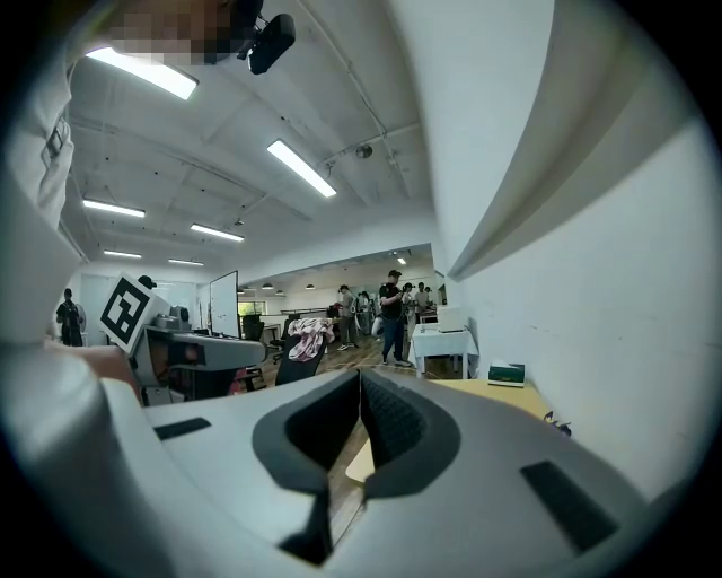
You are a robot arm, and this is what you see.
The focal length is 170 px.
The surface at (x=296, y=256) — depth? (Unit: m)

4.13

Can you measure the surface at (x=410, y=134) to the surface at (x=221, y=265)? (Unit: m)

6.86

How much extra distance from the camera does the surface at (x=364, y=219) have compared with the surface at (x=410, y=134)? (Unit: m)

1.82

Estimate the real-world distance between the surface at (x=420, y=374) and the surface at (x=364, y=219). (Unit: m)

3.02

From the camera, how far is the surface at (x=420, y=374)? (Unit: m)

1.67

Can you tell if the surface at (x=221, y=265) is more than 12 m away from the camera?

no

